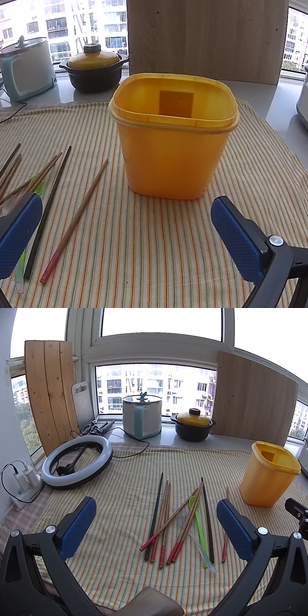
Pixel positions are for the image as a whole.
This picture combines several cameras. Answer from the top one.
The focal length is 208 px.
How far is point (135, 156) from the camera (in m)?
0.238
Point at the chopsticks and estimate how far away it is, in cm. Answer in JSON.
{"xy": [76, 217], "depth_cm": 25.9}
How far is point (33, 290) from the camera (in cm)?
17.7
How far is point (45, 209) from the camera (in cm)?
27.1
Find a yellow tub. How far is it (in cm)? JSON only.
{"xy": [172, 139], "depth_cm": 20.2}
